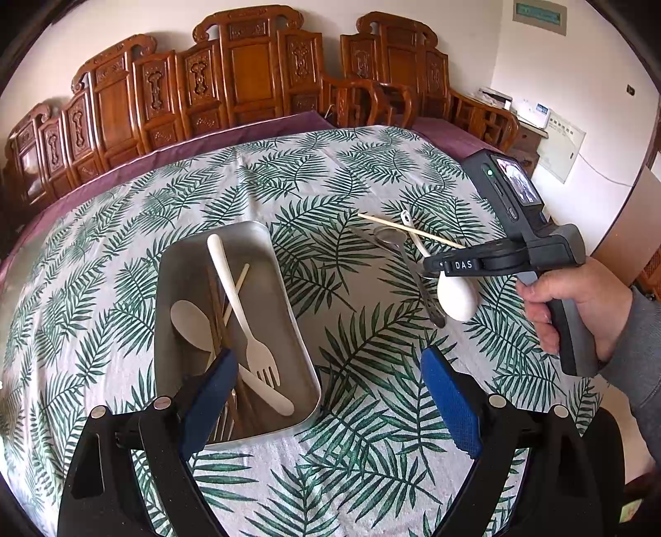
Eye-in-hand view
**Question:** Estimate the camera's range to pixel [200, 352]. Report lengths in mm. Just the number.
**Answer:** 216

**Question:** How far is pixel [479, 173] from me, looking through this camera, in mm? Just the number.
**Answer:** 165

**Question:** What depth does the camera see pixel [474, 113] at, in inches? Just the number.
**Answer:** 40

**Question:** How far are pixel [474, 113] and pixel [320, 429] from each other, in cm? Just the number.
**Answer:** 156

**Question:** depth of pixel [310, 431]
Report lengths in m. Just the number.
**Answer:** 0.18

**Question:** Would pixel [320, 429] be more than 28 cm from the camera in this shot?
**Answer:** No.

